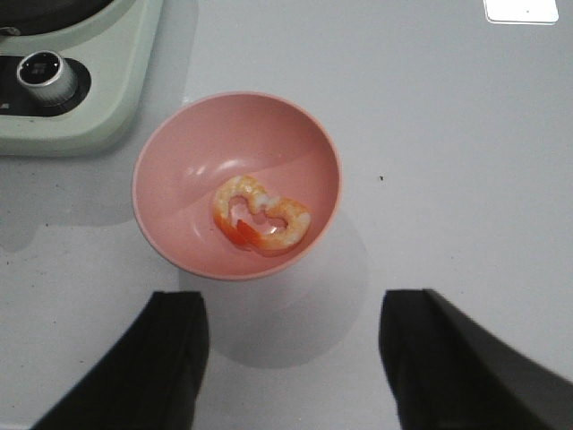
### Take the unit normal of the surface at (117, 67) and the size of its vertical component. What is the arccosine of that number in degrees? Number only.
1

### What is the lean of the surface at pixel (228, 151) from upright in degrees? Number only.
36

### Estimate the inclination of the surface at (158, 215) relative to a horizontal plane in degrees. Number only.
68

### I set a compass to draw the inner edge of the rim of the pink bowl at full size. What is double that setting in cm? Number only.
12.6

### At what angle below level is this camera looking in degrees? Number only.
67

